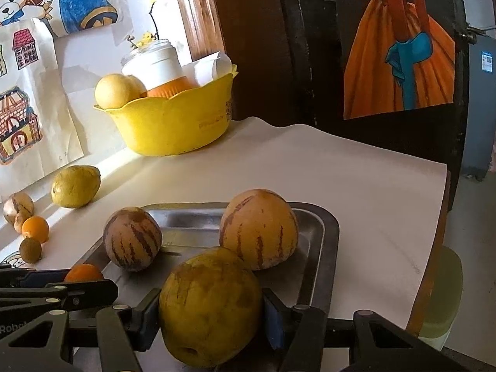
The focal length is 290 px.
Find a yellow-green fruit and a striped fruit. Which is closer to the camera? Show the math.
Yellow-green fruit: pixel (211, 298), depth ~ 10.9 cm
Striped fruit: pixel (258, 228), depth ~ 16.6 cm
Comparison: 10.9 < 16.6
Closer to the camera: yellow-green fruit
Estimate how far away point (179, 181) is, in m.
0.340
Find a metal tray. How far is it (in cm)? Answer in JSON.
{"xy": [304, 279], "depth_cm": 17.2}
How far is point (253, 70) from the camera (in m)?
0.478
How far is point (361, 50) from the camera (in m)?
0.552
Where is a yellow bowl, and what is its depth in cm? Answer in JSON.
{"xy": [183, 122], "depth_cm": 35.1}
